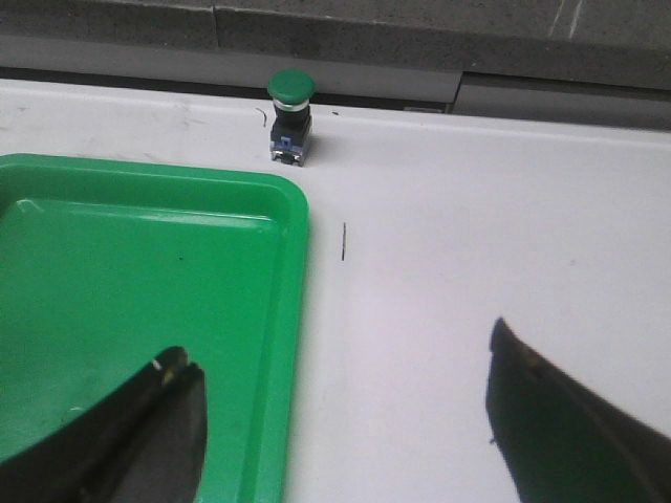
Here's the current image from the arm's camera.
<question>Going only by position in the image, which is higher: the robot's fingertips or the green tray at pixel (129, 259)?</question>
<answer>The green tray at pixel (129, 259) is higher in the image.</answer>
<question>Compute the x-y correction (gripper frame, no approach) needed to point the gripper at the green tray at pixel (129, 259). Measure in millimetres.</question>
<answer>Go 158 mm to the left and 81 mm down.</answer>
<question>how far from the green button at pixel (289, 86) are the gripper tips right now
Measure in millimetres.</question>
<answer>337 mm, roughly.</answer>
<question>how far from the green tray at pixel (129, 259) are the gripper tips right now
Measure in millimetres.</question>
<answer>317 mm, roughly.</answer>
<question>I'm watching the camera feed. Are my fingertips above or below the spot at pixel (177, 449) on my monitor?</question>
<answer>The fingertips appear above the spot at pixel (177, 449) in the frame.</answer>
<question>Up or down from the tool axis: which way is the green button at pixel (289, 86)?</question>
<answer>Shift up.</answer>
